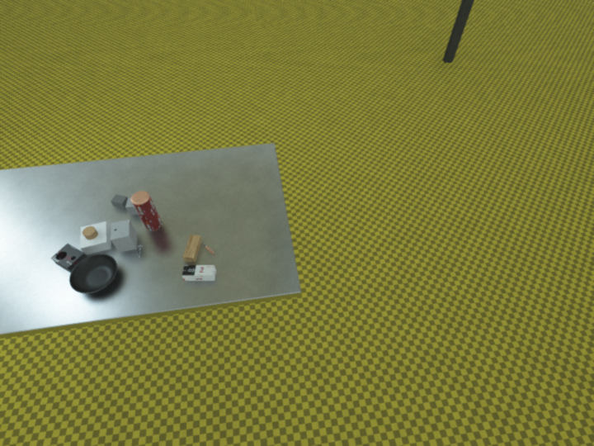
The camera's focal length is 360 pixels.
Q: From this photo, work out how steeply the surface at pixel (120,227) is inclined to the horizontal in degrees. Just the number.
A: 1
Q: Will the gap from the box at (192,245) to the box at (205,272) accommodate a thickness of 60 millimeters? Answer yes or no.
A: no
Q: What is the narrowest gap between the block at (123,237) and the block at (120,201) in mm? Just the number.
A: 113
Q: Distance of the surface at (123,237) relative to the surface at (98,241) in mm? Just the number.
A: 91
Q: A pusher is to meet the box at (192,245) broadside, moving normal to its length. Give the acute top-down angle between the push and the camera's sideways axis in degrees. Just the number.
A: 4
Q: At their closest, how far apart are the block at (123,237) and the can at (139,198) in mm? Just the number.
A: 29
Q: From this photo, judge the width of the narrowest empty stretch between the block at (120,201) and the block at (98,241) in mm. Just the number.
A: 84
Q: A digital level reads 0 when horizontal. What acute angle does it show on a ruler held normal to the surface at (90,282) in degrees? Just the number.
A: 89
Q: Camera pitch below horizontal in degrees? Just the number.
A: 52
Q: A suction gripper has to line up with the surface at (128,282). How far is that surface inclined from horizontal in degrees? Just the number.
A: 0
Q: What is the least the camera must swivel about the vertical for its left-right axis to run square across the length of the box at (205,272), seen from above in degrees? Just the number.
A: 90
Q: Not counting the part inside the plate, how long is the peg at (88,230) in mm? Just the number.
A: 20
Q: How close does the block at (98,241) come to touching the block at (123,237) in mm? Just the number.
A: 24
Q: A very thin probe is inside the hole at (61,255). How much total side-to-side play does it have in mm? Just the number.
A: 30
